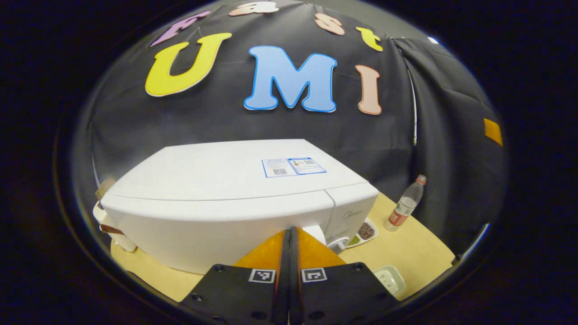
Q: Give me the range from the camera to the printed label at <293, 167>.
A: around 21.9 centimetres
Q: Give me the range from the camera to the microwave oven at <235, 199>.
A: around 13.9 centimetres
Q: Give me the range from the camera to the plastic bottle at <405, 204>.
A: around 31.2 centimetres
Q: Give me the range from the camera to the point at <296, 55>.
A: around 40.0 centimetres
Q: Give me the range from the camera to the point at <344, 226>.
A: around 17.8 centimetres
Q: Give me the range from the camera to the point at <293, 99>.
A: around 46.2 centimetres
